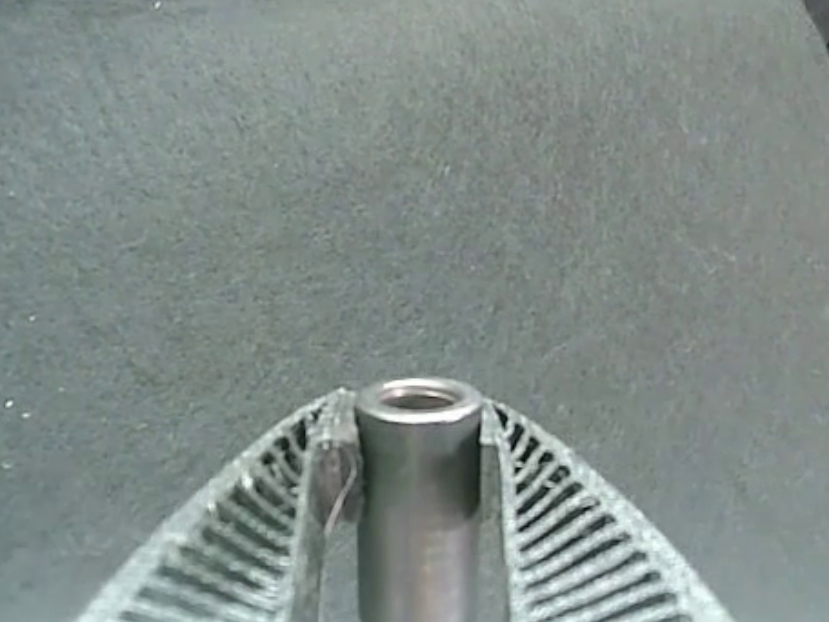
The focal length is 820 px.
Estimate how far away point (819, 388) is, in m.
0.314
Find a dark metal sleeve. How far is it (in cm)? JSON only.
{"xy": [420, 504], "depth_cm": 12.5}
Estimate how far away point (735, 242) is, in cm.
32.2
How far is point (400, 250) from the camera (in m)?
0.242
